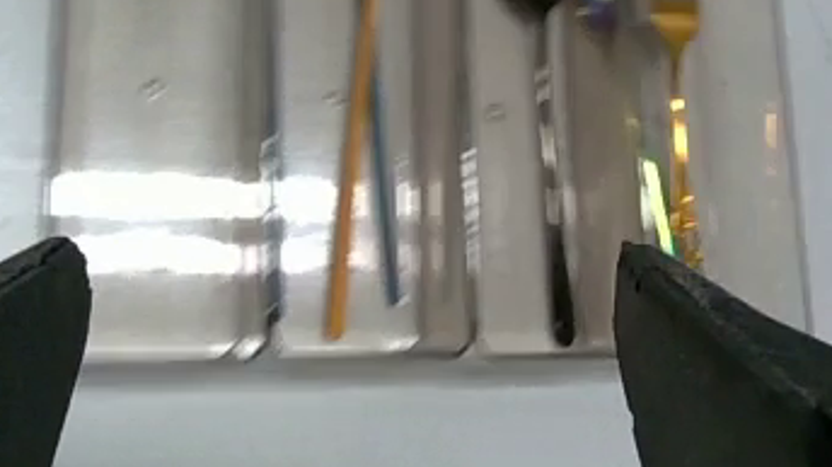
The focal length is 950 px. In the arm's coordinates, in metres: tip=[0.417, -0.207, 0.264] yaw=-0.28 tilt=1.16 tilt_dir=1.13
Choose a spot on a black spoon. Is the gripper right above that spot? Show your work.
Black spoon: at (545, 148)
Going straight down, the gripper lands at: (163, 345)
Error right in the image ≈ 0.173 m
Error up in the image ≈ 0.094 m
Image right, in the arm's axes = (cos(yaw), sin(yaw)) = (cos(-0.28), sin(-0.28)) = (0.961, -0.276)
Image up, in the arm's axes = (-sin(yaw), cos(yaw)) = (0.276, 0.961)
Move = error right * image right + error up * image up = 0.173 * (0.961, -0.276) + 0.094 * (0.276, 0.961) = (0.192, 0.043) m
Goal = tip + move = (0.417, -0.207) + (0.192, 0.043) = (0.609, -0.164) m
Distance to move = sqrt(0.192^2 + 0.043^2) = 0.197 m
Lined up (within 0.02 m)? 0.197 >= 0.02, so no
